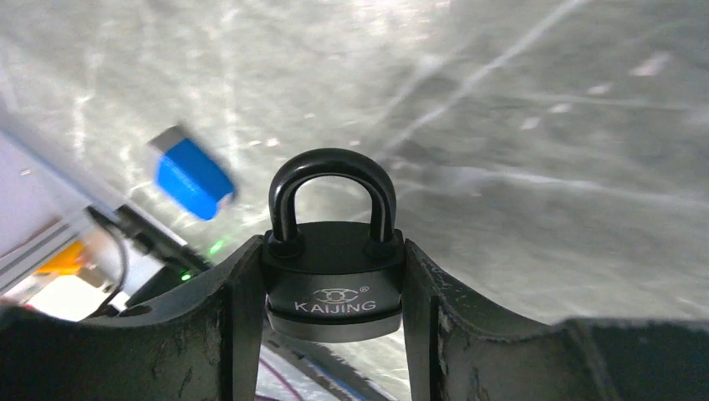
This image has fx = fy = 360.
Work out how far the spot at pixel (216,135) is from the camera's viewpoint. 200 mm
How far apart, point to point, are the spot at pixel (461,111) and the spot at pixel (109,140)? 282 mm
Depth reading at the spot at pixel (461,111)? 118 mm
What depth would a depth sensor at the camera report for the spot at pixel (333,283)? 134 mm
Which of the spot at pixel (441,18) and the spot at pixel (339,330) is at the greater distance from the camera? the spot at pixel (339,330)
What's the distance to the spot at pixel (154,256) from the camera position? 372 mm
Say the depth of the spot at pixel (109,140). 282 mm
